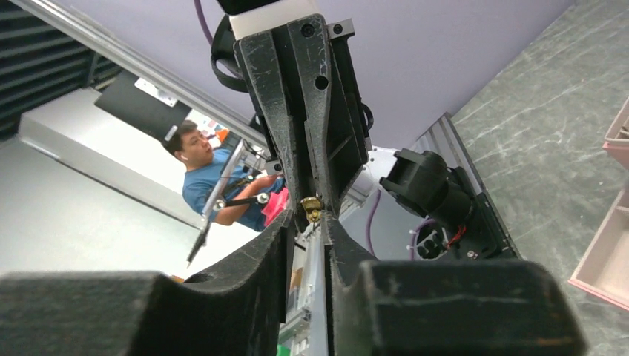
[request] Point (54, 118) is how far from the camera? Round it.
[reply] ~306 centimeters
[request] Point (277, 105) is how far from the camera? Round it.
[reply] ~18 centimeters
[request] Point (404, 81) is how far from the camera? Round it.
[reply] ~69 centimeters
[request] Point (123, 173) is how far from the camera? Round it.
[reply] ~317 centimeters
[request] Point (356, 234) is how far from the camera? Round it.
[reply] ~80 centimeters
